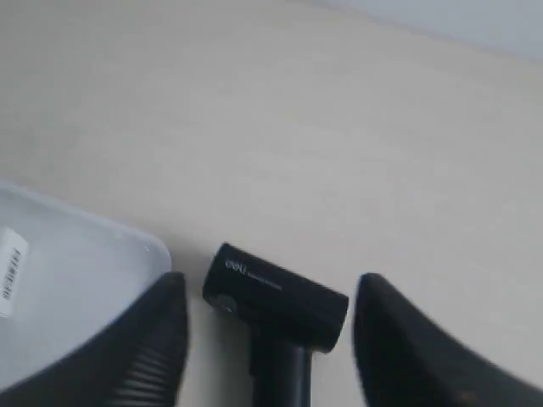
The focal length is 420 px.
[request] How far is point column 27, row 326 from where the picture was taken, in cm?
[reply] 32.5 centimeters
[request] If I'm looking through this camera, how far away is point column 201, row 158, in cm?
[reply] 40.0 centimeters
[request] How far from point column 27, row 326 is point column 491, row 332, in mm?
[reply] 359 millimeters
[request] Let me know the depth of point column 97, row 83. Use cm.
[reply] 44.2 centimeters
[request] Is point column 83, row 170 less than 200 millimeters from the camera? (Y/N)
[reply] N
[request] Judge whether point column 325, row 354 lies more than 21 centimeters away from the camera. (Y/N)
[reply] Y
